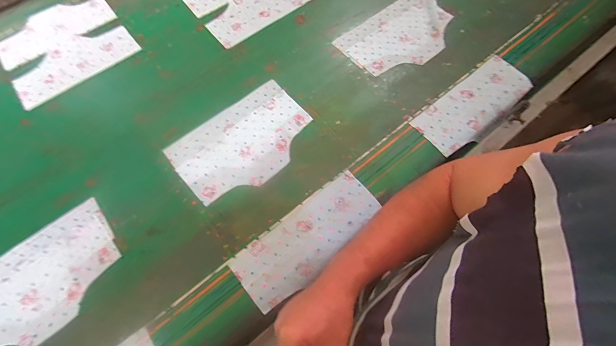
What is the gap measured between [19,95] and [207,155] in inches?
22.79

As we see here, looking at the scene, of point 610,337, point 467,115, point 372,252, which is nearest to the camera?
point 610,337

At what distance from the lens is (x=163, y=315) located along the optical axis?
591 mm

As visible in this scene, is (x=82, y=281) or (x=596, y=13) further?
(x=596, y=13)

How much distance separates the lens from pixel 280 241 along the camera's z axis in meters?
0.636

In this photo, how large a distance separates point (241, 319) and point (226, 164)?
0.334m

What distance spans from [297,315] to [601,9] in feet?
3.848

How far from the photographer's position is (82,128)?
2.571 ft

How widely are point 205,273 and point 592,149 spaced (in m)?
0.618

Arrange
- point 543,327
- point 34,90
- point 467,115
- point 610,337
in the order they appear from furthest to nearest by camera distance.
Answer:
1. point 34,90
2. point 467,115
3. point 543,327
4. point 610,337

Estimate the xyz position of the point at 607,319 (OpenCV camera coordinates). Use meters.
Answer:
(0.174, 0.085, 0.177)

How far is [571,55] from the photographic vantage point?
0.881 metres

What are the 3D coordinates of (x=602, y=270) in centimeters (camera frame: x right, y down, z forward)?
(18.0, 6.0, 18.8)

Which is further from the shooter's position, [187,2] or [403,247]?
[187,2]

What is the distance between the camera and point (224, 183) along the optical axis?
27.47 inches

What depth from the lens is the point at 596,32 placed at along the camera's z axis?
870 mm

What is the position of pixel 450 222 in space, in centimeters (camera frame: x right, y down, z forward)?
(18.2, 6.3, 39.1)

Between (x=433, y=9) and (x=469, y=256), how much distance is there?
84.8 cm

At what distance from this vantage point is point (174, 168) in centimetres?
71.2

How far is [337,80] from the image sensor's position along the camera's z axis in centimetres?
79.2

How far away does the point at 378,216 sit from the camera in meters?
0.425

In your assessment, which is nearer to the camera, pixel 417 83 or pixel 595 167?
pixel 595 167

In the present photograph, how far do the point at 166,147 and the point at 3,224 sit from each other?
1.264 feet
